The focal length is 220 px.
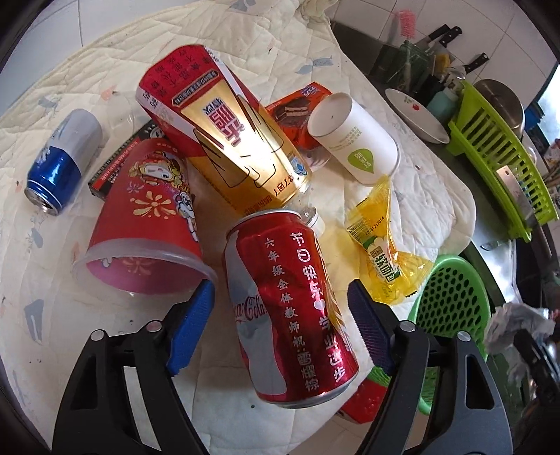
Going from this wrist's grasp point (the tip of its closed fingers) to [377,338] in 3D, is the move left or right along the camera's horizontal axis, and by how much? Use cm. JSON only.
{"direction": "right", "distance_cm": 3.9}

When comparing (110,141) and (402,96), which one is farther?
(402,96)

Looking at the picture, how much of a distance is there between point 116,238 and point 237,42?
0.33 m

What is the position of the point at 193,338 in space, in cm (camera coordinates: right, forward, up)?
(-3.9, 8.0, -4.9)

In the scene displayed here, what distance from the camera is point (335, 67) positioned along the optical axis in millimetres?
321

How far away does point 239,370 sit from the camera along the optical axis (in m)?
0.13

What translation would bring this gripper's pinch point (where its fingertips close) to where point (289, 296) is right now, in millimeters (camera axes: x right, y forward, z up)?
(4, -31, 1)

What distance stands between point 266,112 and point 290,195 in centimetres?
6.2

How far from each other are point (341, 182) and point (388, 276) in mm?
119

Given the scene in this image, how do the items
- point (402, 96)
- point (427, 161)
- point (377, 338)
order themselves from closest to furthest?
point (377, 338) < point (427, 161) < point (402, 96)

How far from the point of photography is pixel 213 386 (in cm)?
11.9

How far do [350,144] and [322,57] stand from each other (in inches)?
11.64

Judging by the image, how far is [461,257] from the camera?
280 millimetres

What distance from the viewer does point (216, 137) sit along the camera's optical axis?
0.12m

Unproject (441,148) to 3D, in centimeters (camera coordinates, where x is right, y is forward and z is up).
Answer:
(37.2, 37.7, 18.0)

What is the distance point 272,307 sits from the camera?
0.10 metres

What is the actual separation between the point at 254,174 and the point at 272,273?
0.199 feet

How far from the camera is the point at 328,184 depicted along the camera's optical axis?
0.22 metres

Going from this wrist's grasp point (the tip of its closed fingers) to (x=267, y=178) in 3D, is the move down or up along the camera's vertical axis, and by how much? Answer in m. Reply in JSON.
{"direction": "up", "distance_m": 0.064}

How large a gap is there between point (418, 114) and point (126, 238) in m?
0.59

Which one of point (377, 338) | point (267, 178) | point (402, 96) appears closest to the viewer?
point (377, 338)

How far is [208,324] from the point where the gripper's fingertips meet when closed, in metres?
0.07

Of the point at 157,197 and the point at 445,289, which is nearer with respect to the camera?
the point at 157,197

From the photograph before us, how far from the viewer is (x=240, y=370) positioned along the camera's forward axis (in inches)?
5.12

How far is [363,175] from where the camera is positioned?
19.9cm

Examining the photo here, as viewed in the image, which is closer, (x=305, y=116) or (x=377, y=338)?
(x=377, y=338)

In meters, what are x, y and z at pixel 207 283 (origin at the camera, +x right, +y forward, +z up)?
(-0.038, 0.103, -0.029)
